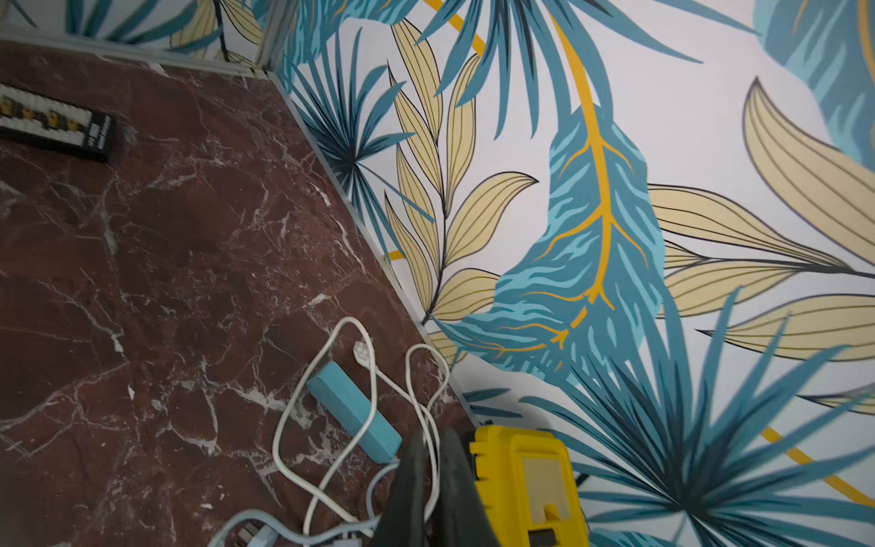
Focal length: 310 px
Moving straight along its axis, the tool tip reaches the level of the teal block after 0.248 m.
The side-to-side move that centers the gripper on the teal block is 0.135 m to the left.
